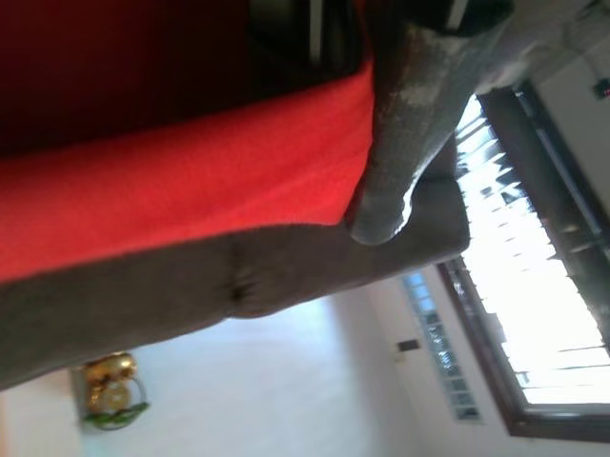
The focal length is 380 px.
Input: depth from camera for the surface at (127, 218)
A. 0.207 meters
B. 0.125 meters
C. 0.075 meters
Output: C
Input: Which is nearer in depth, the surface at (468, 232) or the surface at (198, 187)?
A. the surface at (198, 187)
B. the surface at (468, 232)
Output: A
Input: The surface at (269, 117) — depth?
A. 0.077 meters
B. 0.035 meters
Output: A
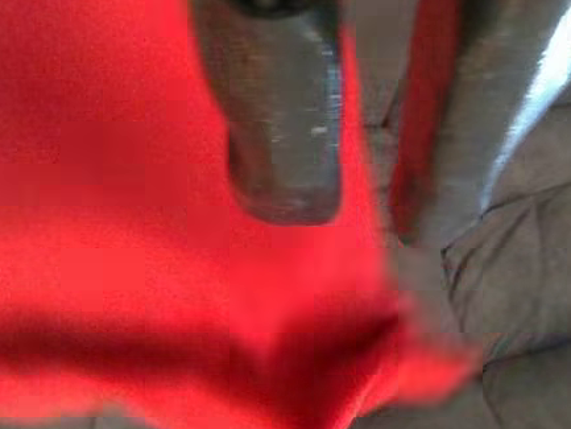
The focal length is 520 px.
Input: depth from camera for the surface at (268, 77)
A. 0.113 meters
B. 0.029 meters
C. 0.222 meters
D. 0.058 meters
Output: D
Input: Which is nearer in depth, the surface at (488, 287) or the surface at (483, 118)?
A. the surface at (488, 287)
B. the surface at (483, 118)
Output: B
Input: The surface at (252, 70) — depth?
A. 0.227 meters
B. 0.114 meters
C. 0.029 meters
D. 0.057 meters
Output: D
